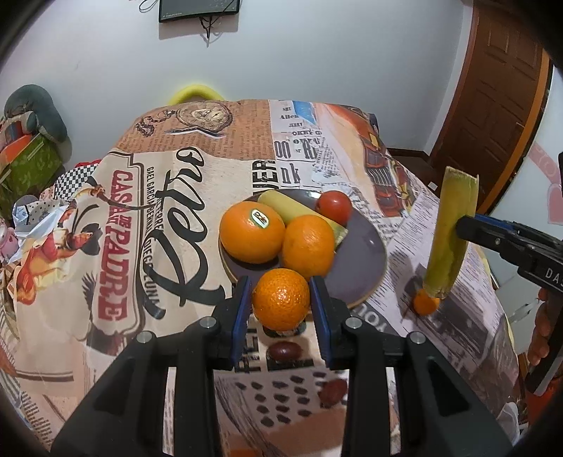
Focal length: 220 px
> In this picture, how far from the camera is the spot at pixel (428, 236)? Roughly is fine.
roughly 28 cm
> Which sits in front relative to the camera, the spot at pixel (353, 261) or the spot at pixel (409, 68)?
the spot at pixel (353, 261)
> Guess how far the spot at pixel (406, 113) is from the lens. Roughly is fine.
roughly 141 cm
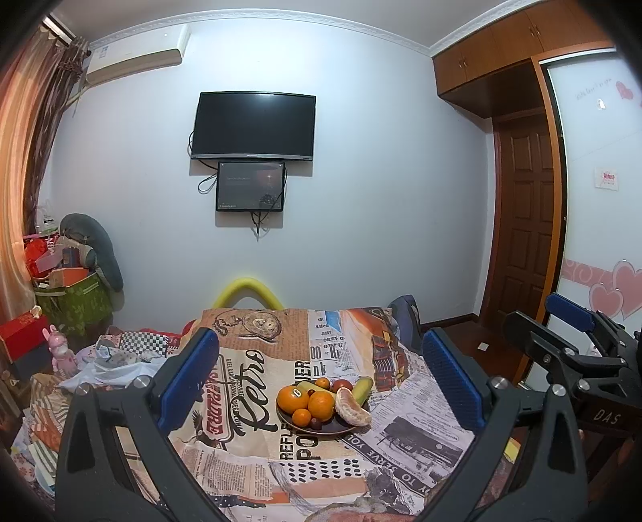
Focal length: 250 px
> In this picture, how far from the camera is the spot at pixel (403, 245)? Roughly is fine.
roughly 173 cm
> Which sits in front relative to the camera, the spot at pixel (340, 61) or the spot at pixel (456, 177)?
the spot at pixel (340, 61)
> Guess how far the spot at pixel (282, 176) is from the lens. Roughly is fine.
roughly 134 cm
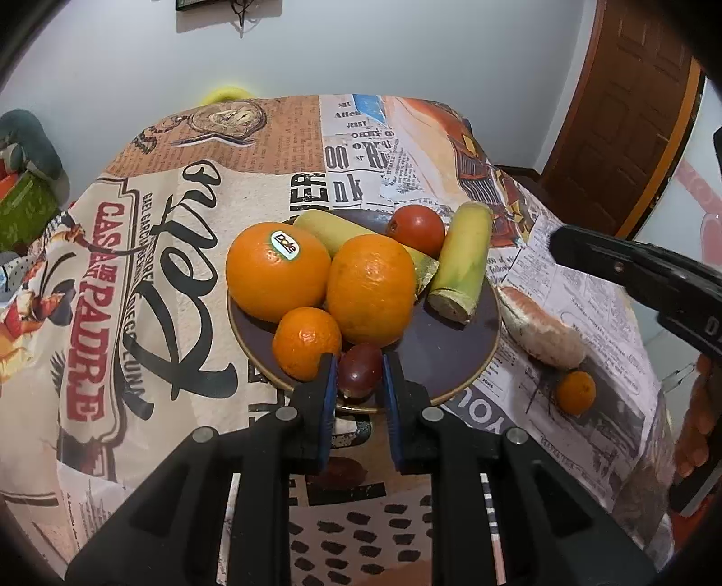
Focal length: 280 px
> In this picture, how far from the camera is the spot at pixel (495, 235)? Roughly is fine.
roughly 27 cm
> Which sits in front relative to the camera, the spot at pixel (597, 333) or the spot at pixel (199, 78)?
the spot at pixel (597, 333)
> Guess how far the spot at pixel (552, 352) is from the lens. Roughly is fine.
roughly 17 cm
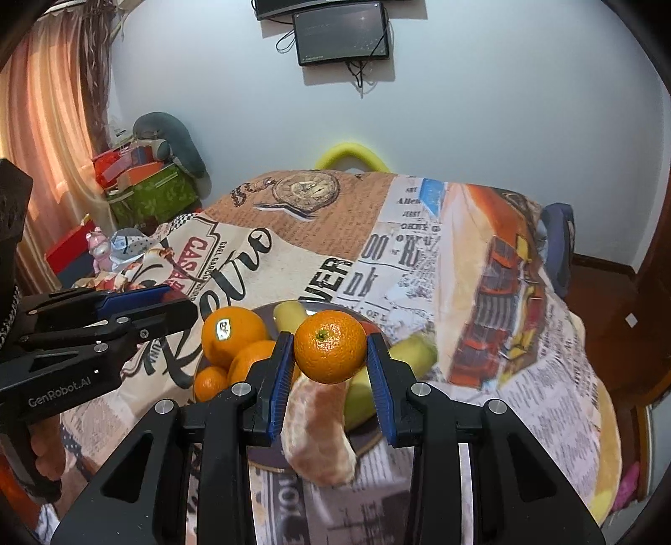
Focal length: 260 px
> In this picture, how far from the camera is the spot at pixel (334, 389)? Roughly is fine.
roughly 17 cm
> Which sits in front relative to the camera, the spot at pixel (310, 431) or the spot at pixel (144, 177)?
the spot at pixel (310, 431)
> Guess how far the spot at pixel (279, 86) is from the lens. Roughly is fine.
roughly 98 cm
